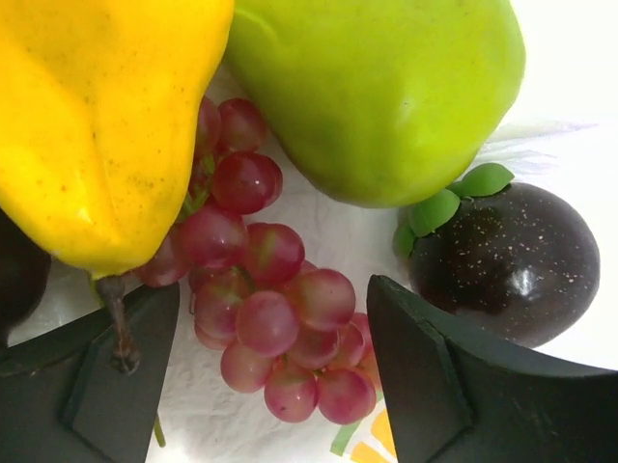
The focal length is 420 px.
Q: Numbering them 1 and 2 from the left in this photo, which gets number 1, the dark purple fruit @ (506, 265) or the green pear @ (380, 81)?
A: the green pear
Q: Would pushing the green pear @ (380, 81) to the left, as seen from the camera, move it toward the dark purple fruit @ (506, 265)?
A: no
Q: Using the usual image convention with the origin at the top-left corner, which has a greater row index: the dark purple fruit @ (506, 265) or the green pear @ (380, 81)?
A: the dark purple fruit
